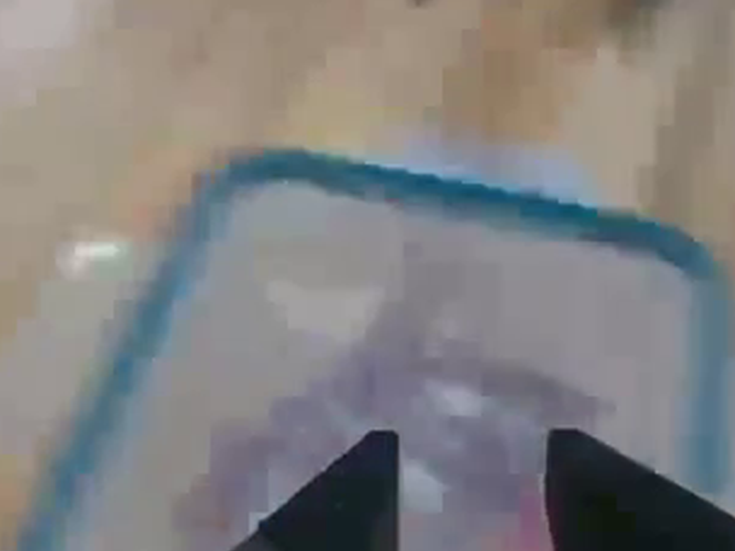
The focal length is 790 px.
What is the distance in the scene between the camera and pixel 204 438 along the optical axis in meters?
0.32

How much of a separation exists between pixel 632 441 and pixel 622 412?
0.045 ft

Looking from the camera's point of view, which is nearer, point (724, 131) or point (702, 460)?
point (702, 460)

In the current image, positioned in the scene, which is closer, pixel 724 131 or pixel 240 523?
pixel 240 523

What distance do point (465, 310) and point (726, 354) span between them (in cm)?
11.5

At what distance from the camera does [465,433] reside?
311mm

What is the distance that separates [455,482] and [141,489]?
123 millimetres

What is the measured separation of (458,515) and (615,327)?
114 mm

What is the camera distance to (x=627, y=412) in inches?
12.29

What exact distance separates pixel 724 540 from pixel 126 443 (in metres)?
0.29

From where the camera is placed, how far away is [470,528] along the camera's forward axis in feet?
0.94

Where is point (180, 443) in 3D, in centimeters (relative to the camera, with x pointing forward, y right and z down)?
(31.9, -7.6, 6.9)

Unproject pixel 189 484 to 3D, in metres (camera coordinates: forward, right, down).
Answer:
(0.306, -0.069, 0.082)

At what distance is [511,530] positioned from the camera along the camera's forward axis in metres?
0.28

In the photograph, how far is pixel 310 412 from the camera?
12.75 inches

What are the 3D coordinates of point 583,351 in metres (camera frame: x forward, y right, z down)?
(0.333, 0.094, 0.033)

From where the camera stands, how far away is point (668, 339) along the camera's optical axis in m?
0.33

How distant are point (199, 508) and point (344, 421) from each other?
6.6cm

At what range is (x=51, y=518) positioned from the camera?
300 mm

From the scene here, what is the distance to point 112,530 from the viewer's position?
0.29m
